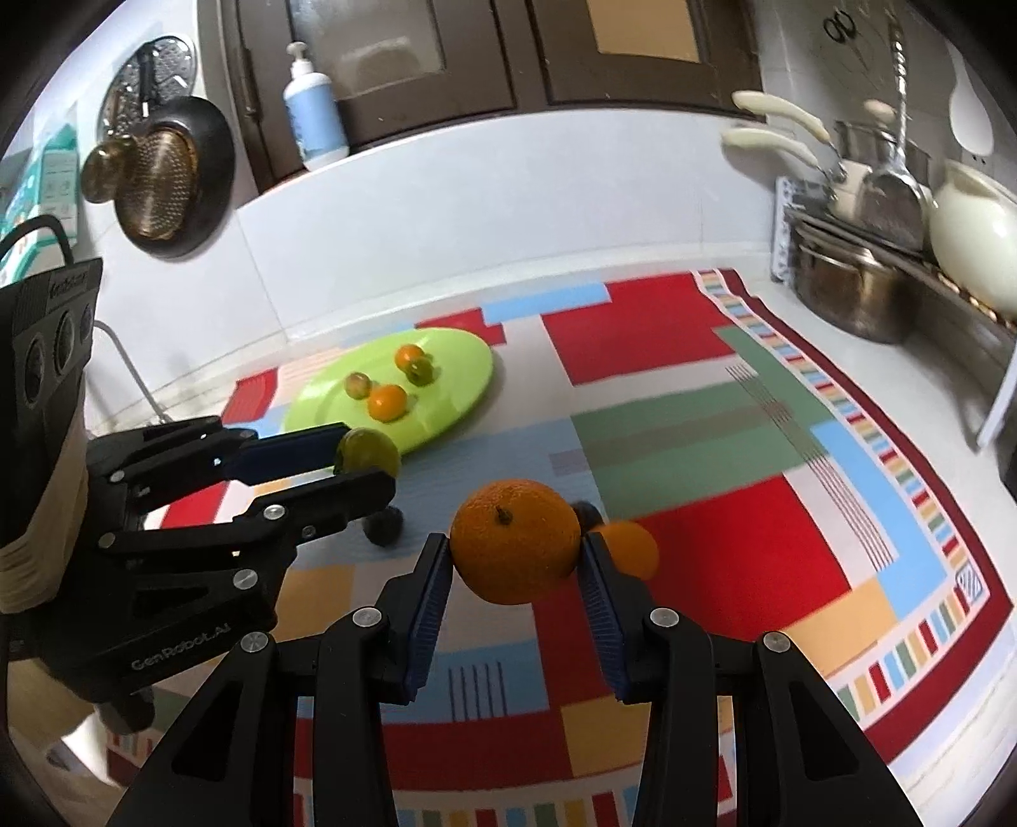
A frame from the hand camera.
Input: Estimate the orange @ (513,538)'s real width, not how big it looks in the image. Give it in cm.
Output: 3.7 cm
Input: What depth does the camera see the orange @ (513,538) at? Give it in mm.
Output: 101 mm
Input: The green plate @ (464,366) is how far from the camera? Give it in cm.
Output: 37.0 cm
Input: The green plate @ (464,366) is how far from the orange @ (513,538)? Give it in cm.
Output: 29.0 cm
